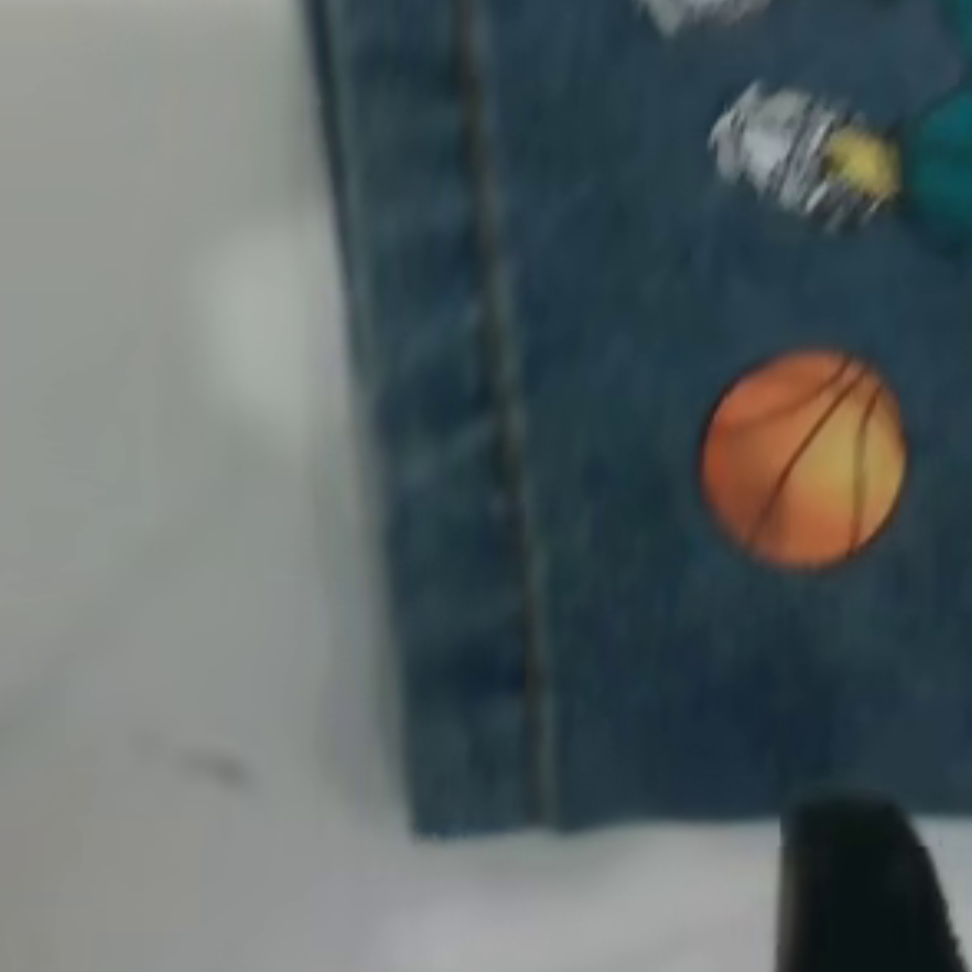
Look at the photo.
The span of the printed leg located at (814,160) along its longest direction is 24 millimetres.
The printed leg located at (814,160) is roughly 14 millimetres across.
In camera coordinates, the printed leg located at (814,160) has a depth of 254 millimetres.
